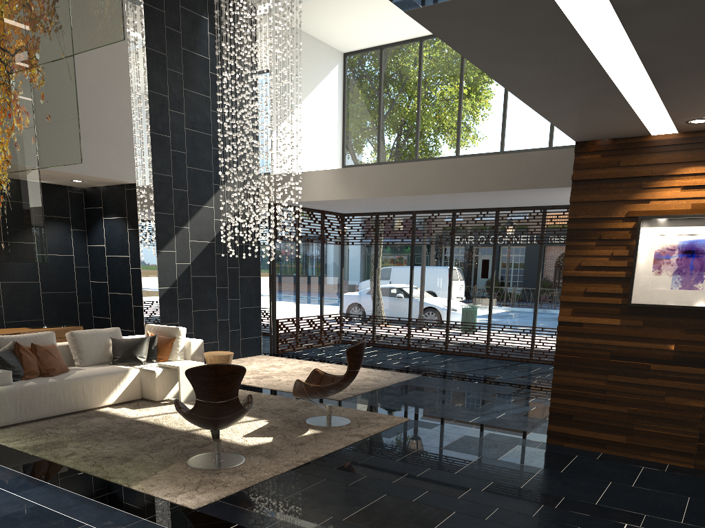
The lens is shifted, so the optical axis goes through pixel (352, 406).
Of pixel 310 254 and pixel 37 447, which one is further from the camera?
pixel 310 254

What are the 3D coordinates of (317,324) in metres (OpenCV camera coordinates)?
(-0.75, -1.72, 12.49)

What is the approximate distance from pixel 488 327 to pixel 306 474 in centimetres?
747

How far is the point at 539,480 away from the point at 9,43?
4750 mm

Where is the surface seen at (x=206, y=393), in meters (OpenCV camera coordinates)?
(-1.14, -0.10, 4.65)

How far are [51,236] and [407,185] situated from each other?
550 centimetres

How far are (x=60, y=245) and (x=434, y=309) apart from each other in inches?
269

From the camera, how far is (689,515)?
13.8ft

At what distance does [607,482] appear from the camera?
15.9ft

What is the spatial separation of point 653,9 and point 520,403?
5.39m

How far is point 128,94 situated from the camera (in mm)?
8276

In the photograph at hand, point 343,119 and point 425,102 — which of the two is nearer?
point 425,102

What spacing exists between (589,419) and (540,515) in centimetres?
188

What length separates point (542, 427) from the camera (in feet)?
21.4

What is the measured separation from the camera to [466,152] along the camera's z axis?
36.5 ft

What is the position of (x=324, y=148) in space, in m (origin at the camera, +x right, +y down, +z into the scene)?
(-0.57, -5.23, 12.05)

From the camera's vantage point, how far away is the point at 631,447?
18.0 ft

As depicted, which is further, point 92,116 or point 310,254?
point 310,254

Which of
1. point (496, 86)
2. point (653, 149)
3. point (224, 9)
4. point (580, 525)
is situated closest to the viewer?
point (580, 525)

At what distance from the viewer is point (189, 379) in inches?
183

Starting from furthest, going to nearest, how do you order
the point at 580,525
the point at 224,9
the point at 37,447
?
1. the point at 224,9
2. the point at 37,447
3. the point at 580,525

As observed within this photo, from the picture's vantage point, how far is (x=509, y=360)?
1135 cm

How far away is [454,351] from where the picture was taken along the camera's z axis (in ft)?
39.0
